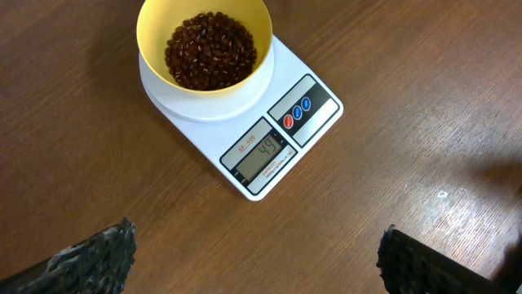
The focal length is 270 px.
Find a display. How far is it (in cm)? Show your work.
Location: (267, 149)
Opposite edges: (242, 174), (276, 140)
Span in pixels = sqrt((276 - 242)**2 + (174 - 140)**2) = 48 px
Physical span ~ 5.2 cm
Depth = focal length * physical span / span in pixels = 270 * 5.2 / 48 = 29.2 cm
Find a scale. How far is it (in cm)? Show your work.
Location: (254, 129)
Opposite edges: (189, 139), (283, 44)
Span in pixels = sqrt((283 - 189)**2 + (139 - 44)**2) = 134 px
Physical span ~ 15.1 cm
Depth = focal length * physical span / span in pixels = 270 * 15.1 / 134 = 30.4 cm
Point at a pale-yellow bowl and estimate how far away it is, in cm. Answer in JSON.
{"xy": [164, 13], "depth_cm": 25.4}
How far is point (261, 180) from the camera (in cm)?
28.3
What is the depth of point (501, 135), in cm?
32.9
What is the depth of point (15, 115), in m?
0.294
